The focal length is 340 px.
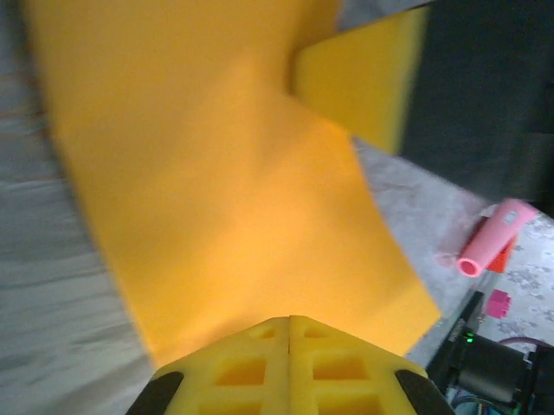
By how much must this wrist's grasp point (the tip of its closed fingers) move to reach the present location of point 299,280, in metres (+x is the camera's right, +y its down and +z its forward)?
(0.006, -0.007, 0.039)

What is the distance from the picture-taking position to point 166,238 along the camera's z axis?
0.086 m

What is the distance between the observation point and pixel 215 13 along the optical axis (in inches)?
3.29

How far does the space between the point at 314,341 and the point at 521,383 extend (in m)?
0.374

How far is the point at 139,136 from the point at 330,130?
74mm

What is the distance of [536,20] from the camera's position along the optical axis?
0.239 ft

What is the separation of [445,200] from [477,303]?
0.773 ft

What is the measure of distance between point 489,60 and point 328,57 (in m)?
0.040

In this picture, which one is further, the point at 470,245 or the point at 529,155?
the point at 470,245

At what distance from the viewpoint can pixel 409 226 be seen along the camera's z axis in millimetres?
212

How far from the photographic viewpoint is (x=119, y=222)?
0.250ft

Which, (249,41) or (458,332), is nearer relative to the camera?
(249,41)

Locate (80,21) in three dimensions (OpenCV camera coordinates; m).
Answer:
(-0.038, -0.035, 0.063)

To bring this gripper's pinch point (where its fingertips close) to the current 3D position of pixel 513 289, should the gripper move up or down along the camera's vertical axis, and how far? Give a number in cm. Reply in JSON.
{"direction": "down", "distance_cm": 11.2}

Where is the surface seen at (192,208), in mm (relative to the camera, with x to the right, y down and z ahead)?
(-23, 0, 90)

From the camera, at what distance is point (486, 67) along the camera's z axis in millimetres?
78

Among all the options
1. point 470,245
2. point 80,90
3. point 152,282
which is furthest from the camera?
point 470,245

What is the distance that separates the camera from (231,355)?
70mm

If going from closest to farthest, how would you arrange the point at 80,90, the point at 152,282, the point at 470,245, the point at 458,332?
the point at 80,90, the point at 152,282, the point at 470,245, the point at 458,332

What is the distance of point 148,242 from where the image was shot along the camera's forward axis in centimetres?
8.3

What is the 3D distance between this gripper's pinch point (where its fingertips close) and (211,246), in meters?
0.032

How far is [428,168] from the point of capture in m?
0.090

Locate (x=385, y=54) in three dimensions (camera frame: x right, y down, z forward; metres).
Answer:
(0.025, -0.038, 0.082)

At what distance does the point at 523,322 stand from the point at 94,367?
2.439 feet

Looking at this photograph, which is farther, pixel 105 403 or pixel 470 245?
pixel 470 245

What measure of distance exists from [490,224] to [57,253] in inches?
15.17

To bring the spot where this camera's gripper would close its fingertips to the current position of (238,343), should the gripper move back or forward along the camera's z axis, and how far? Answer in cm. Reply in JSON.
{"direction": "back", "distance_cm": 1.9}
